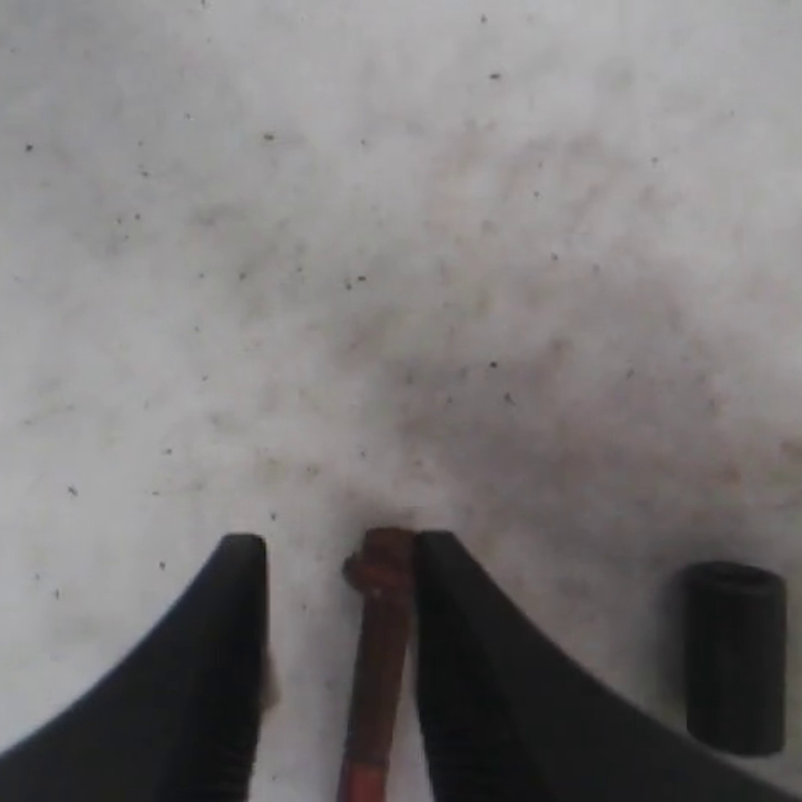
### What is the longest measurement of the short black sleeve, in millimeters?
36 mm

